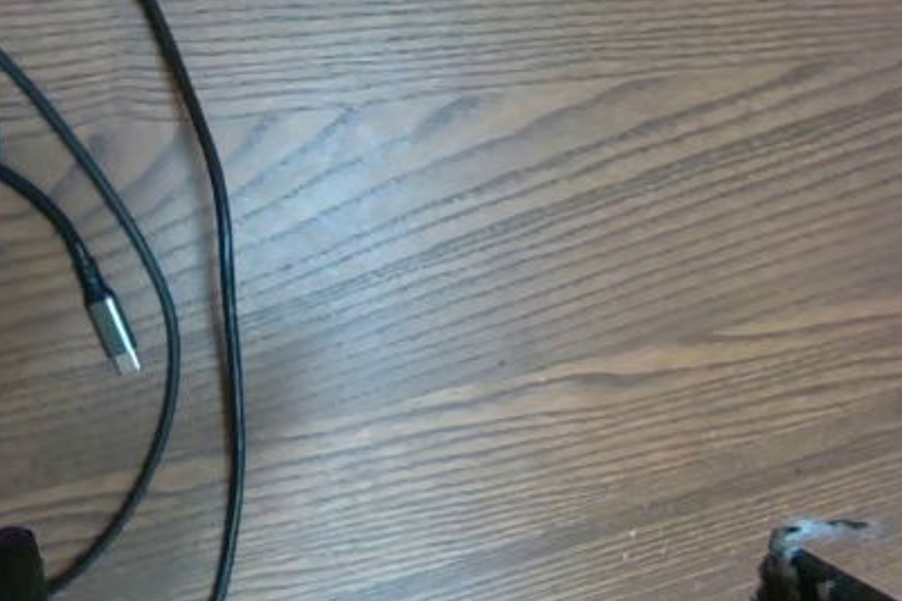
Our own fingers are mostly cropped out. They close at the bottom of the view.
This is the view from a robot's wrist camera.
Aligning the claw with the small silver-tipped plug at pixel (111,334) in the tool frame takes 4.2 inches left and 1.9 inches down.
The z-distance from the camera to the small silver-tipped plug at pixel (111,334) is 10.3 inches.
